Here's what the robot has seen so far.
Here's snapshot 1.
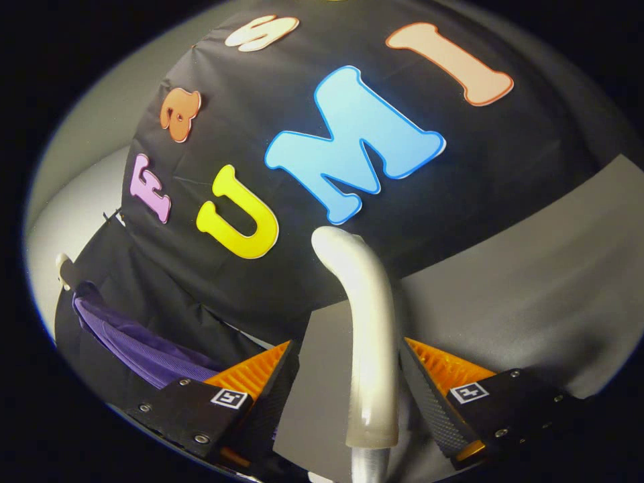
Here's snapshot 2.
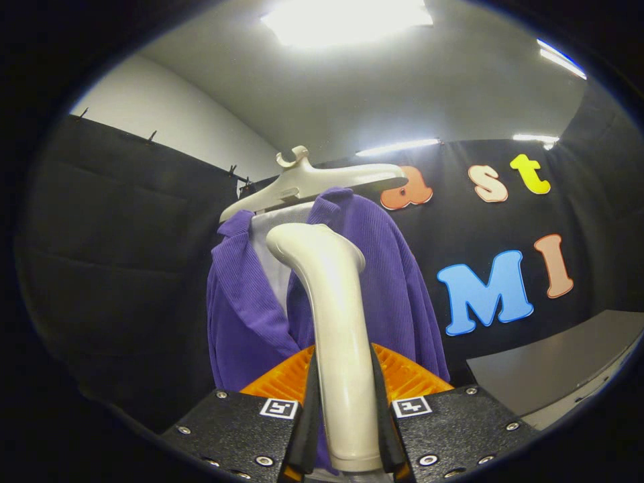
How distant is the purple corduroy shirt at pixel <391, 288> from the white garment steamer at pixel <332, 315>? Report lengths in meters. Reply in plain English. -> Close to 0.15 m.
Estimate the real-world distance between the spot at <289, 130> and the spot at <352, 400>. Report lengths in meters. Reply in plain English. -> It comes to 2.34 m.
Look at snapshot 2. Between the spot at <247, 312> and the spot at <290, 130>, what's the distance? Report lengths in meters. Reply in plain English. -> approx 2.19 m
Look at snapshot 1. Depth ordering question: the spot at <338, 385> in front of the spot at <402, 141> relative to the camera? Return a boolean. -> true
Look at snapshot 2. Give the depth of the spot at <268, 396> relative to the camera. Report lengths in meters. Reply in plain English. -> It's about 0.07 m away.
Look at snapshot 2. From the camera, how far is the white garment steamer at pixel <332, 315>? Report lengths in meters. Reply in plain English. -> I'd say 0.12 m.
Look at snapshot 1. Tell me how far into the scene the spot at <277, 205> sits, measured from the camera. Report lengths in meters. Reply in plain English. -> Somewhere near 0.57 m.
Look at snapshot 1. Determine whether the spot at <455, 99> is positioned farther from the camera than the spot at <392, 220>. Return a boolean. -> false
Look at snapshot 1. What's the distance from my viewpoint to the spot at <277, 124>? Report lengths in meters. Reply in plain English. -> Looks like 0.42 m.
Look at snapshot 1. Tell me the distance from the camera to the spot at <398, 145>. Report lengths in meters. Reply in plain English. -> 0.36 m from the camera.
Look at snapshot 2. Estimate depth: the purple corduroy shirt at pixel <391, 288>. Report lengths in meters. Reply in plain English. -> 0.25 m.
